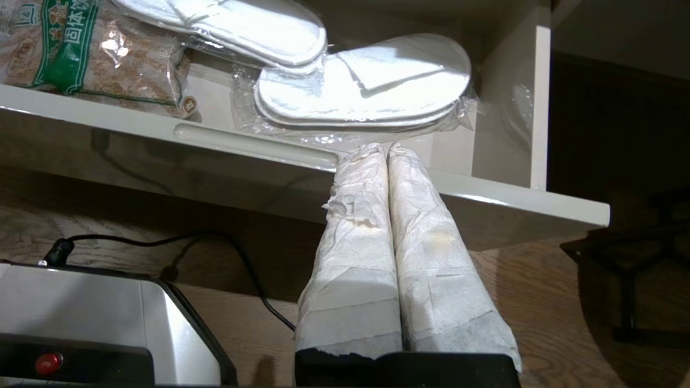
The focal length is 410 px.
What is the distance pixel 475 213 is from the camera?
13.57 inches

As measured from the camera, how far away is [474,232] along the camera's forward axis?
399 millimetres

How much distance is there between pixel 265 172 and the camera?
32.9 centimetres

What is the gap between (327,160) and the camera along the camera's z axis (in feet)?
1.020

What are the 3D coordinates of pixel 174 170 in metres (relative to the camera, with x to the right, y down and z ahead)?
(-0.150, -0.021, 0.369)

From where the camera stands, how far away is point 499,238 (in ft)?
1.333

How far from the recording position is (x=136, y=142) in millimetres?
313

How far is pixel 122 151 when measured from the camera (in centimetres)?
34.0

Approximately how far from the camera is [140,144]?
314 millimetres

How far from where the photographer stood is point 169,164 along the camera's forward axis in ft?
1.165

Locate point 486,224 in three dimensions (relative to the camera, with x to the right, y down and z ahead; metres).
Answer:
(0.127, 0.027, 0.370)
